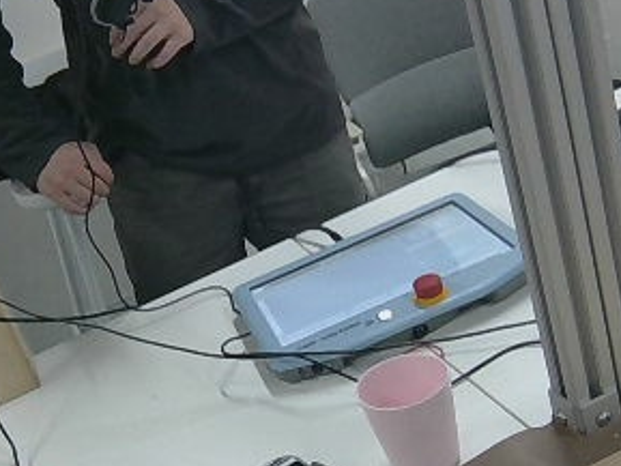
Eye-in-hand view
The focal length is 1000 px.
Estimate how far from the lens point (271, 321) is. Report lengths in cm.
106.6 cm or so.
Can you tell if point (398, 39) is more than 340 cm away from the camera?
Nope
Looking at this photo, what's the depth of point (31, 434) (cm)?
Depth: 105.4 cm.
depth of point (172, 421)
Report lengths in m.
About 0.992 m.
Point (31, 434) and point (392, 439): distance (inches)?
Somewhere around 18.3 in.
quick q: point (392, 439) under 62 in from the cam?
Yep
